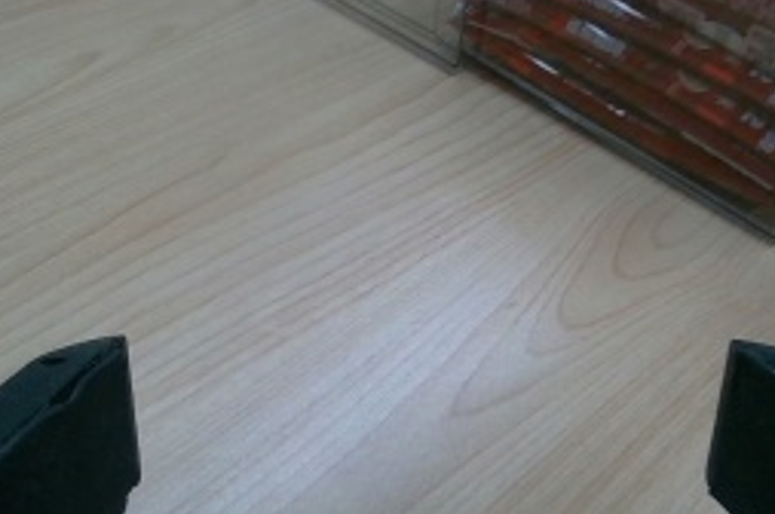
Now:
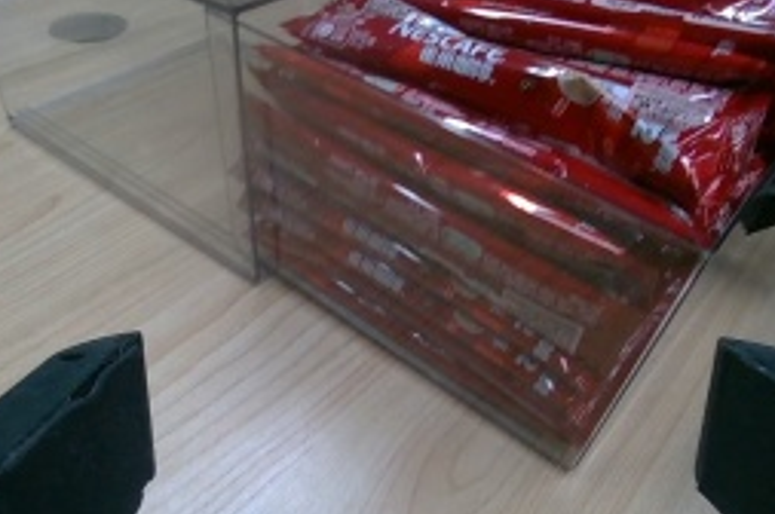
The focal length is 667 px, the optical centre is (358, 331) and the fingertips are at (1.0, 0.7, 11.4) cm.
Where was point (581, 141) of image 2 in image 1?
out of view
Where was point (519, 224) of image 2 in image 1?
out of view
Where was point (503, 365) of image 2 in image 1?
[725, 126]
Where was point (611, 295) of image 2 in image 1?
out of view
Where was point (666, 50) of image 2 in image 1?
out of view
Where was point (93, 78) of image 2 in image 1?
out of view
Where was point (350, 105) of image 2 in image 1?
out of view
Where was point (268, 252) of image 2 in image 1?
[471, 40]
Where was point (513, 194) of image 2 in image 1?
out of view
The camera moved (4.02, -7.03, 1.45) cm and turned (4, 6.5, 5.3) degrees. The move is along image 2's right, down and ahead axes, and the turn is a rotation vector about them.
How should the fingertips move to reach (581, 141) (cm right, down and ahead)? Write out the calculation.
In image 1: out of view, so can't triangulate
Depth by eye ≈ 18.0 cm
Right of the camera = (x − centre x) × depth ÷ focal length = (581 − 358) × 18.0 ÷ 667 = 6.0 cm
Down from the camera = (y − centre y) × depth ÷ focal length = (141 − 331) × 18.0 ÷ 667 = -5.1 cm
From the fingertips = (right, down, depth) − fingertips = (6.0, -5.1, 18.0) − (1.0, 0.7, 11.4) = (5.0, -5.8, 6.6) cm
Between the fingers? no
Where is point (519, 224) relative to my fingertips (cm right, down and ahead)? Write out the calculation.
In image 1: out of view, so can't triangulate
Depth by eye ≈ 17.7 cm
Right of the camera = (x − centre x) × depth ÷ focal length = (519 − 358) × 17.7 ÷ 667 = 4.3 cm
Down from the camera = (y − centre y) × depth ÷ focal length = (224 − 331) × 17.7 ÷ 667 = -2.8 cm
From the fingertips = (right, down, depth) − fingertips = (4.3, -2.8, 17.7) − (1.0, 0.7, 11.4) = (3.3, -3.5, 6.3) cm
Between the fingers? no
